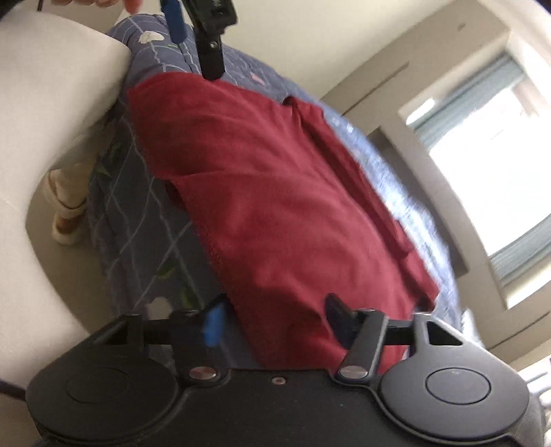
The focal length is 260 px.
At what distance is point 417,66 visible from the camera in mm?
1529

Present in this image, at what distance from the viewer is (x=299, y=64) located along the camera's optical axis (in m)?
1.541

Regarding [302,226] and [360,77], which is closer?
[302,226]

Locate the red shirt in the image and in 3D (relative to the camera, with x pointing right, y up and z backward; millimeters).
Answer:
(276, 189), at (-3, 37, -202)

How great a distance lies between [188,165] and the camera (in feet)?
0.595

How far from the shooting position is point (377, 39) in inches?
60.09

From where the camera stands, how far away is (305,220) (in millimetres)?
208

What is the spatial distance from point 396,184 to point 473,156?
4.888 ft

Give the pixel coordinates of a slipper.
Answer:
(65, 213)

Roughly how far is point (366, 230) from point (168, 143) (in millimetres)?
239

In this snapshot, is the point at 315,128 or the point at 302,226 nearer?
the point at 302,226

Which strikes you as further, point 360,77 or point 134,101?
point 360,77

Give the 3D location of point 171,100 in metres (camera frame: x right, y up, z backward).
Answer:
(-0.101, 0.126, -0.200)

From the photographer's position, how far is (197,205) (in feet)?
0.525

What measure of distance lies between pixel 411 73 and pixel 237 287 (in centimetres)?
224.7

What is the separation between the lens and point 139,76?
22.1 centimetres

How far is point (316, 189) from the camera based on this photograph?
253 millimetres

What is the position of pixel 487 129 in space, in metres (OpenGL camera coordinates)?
(2.032, 1.050, -1.736)

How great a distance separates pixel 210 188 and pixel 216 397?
141 millimetres
